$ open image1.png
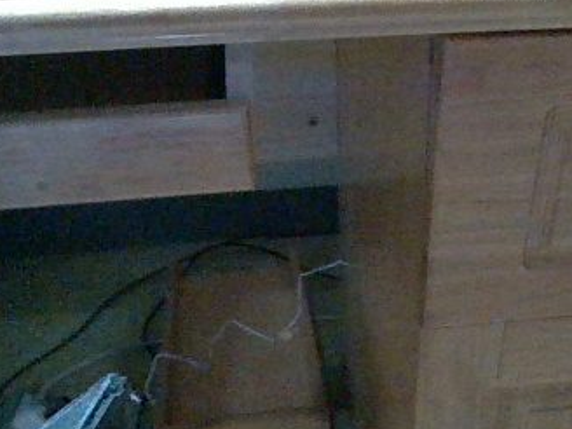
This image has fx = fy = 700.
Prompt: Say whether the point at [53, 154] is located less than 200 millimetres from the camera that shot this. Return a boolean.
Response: false

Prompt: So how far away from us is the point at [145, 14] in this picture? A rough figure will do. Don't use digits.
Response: three hundred thirty-one millimetres

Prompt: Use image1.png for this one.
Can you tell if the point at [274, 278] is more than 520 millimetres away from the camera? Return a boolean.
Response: true

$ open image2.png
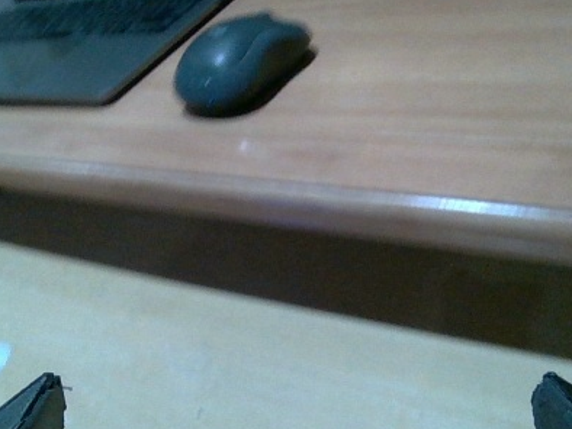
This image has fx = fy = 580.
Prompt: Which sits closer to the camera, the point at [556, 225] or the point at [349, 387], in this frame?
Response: the point at [556, 225]

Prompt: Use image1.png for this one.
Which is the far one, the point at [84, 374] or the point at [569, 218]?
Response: the point at [84, 374]

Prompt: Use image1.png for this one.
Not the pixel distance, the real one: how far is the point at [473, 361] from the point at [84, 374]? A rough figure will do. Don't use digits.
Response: eight hundred twenty-four millimetres

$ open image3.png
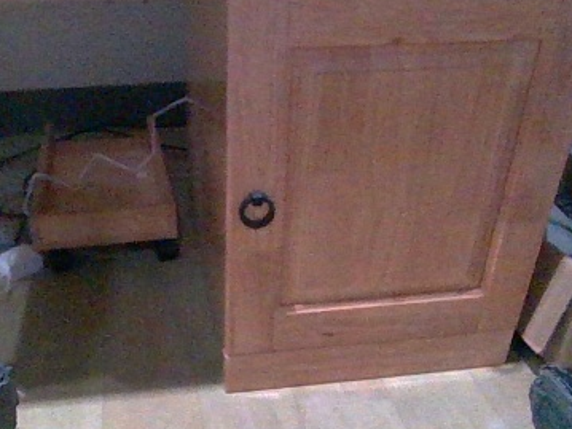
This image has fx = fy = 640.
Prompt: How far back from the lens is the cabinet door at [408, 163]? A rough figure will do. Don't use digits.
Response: seven hundred forty-eight millimetres

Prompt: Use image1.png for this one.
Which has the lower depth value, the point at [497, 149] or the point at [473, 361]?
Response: the point at [497, 149]

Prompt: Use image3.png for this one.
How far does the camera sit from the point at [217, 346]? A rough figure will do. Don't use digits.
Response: nine hundred fifty-four millimetres

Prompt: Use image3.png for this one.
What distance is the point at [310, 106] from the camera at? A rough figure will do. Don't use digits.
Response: six hundred eighty-nine millimetres

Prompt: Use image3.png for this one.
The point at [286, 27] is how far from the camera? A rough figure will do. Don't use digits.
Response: six hundred forty-two millimetres

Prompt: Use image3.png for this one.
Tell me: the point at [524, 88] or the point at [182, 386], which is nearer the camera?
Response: the point at [524, 88]

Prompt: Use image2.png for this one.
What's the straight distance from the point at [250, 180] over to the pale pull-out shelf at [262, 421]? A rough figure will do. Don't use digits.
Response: one hundred sixteen millimetres

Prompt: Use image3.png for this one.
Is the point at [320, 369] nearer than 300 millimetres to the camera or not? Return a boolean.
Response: false

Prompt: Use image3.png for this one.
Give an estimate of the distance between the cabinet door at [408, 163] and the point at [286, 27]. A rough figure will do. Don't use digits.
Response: two hundred sixteen millimetres

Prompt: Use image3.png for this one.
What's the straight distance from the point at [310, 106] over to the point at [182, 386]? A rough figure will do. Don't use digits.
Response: four hundred thirty-eight millimetres

